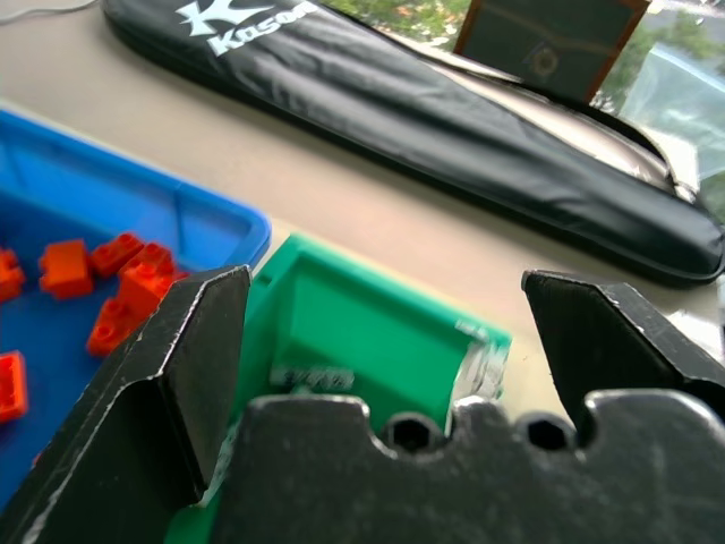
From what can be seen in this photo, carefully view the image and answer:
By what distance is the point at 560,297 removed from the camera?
86 mm

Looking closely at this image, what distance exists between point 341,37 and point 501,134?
0.677 feet

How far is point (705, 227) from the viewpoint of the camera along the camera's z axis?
0.399m

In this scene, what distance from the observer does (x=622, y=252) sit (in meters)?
0.366

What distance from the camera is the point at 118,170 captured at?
0.852ft

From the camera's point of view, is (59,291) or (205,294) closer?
(205,294)

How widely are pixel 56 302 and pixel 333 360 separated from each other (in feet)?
0.563

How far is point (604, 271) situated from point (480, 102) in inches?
8.53

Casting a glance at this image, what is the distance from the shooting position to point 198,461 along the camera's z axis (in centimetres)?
6.5

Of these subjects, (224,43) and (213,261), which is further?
(224,43)

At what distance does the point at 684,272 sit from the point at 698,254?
0.023 m

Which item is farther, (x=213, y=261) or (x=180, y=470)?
(x=213, y=261)

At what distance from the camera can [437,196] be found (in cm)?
39.0

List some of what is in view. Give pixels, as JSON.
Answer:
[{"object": "green bin", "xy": [339, 311]}]

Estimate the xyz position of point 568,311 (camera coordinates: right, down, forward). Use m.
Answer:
(0.039, 0.008, 0.082)

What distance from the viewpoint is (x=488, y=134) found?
0.424 meters

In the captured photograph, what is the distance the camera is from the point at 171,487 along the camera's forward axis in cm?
6.6

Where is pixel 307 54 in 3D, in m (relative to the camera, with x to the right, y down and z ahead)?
(-0.050, -0.216, 0.446)
